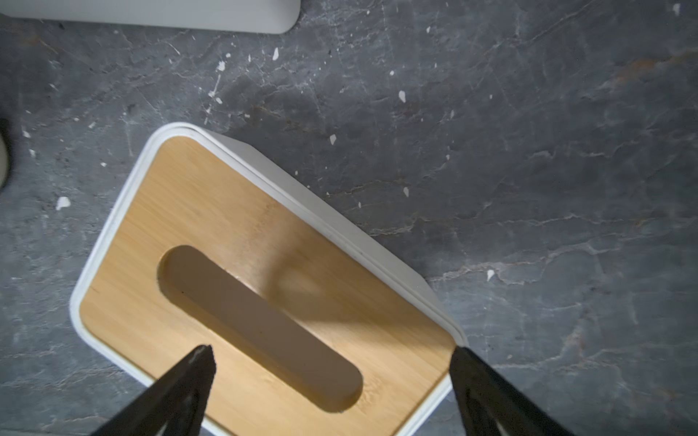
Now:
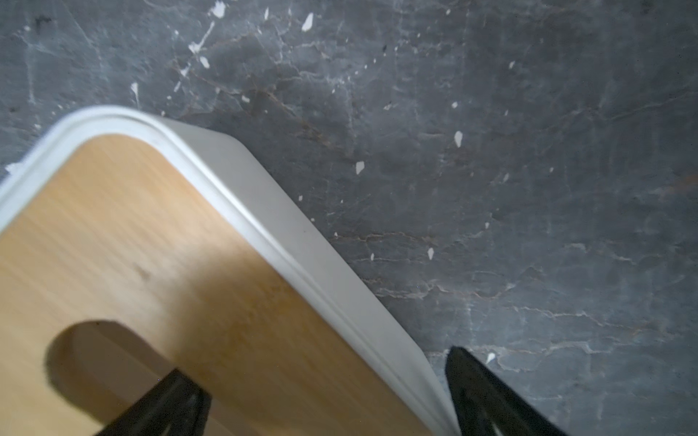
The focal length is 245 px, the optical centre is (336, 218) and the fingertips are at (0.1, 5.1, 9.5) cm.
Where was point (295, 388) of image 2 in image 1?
[296, 272]
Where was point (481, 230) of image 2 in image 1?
[444, 162]
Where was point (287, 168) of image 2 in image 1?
[283, 153]
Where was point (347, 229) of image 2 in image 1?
[335, 187]
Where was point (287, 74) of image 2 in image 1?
[269, 91]
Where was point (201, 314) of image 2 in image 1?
[231, 231]
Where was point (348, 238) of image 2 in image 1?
[337, 194]
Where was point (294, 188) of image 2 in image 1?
[290, 166]
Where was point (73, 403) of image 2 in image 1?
[172, 303]
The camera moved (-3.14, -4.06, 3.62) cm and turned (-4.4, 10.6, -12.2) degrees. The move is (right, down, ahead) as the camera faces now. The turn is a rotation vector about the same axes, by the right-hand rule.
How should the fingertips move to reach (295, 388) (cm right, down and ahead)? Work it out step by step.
Same point in image 1: (296, 272)
Lens distortion: small
Corrected for the turn = (296, 272) rotated by (4.4, -10.6, 12.2) degrees = (239, 240)
Disparity in y = 240 - 388 = -148 px
Pixels from centre = 240 - 218 = 22 px
Depth = (focal length * move down - pixels from centre * move ahead) / disparity = (245 * (-4.06) - 22 * 3.62) / (-148) = (-994.7 - 79.64) / (-148) = -1074.34 / (-148) = 7.3 cm
Right of the camera: about -1.2 cm
Down from the camera: about 4.7 cm
Offset = (right, down, depth) - fingertips = (-1.2, 4.7, 7.3) - (0.1, 5.1, 9.5) = (-1.3, -0.4, -2.2) cm
Would the fingertips close on that exact spot? maybe
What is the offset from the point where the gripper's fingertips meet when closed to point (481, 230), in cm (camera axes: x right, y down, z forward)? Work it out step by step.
Same point in image 1: (444, 162)
Lens distortion: small
Corrected for the turn = (444, 162) rotated by (4.4, -10.6, 12.2) degrees = (406, 165)
Disparity in x = 406 - 481 = -75 px
Pixels from centre = 406 - 336 = 70 px
Depth = (focal length * move right - pixels from centre * move ahead) / disparity = (245 * (-3.14) - 70 * 3.62) / (-75) = (-769.3 - 253.4) / (-75) = -1022.7 / (-75) = 13.6 cm
Right of the camera = (x - centre x) * depth / focal length = (481 - 336) * 13.6 / 245 = 8.0 cm
Down from the camera = (y - centre y) * depth / focal length = (230 - 218) * 13.6 / 245 = 0.7 cm
Offset = (right, down, depth) - fingertips = (8.0, 0.7, 13.6) - (0.1, 5.1, 9.5) = (7.9, -4.4, 4.1) cm
Would the fingertips close on that exact spot? no
